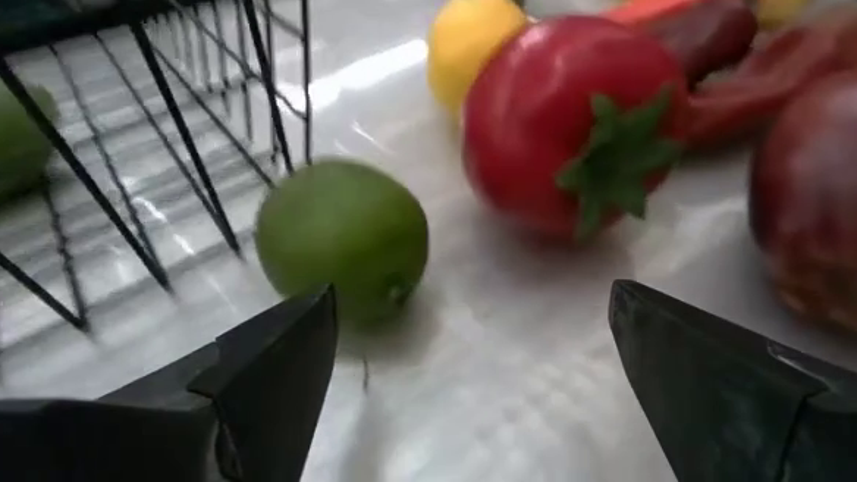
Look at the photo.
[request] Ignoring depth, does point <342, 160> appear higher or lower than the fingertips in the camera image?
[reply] higher
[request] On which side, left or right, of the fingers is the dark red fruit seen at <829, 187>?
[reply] right
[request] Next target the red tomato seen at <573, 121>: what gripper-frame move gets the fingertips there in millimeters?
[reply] 29 mm right; 37 mm up; 36 mm forward
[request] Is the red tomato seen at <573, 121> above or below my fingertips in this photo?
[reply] above
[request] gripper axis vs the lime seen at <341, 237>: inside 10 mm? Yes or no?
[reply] no
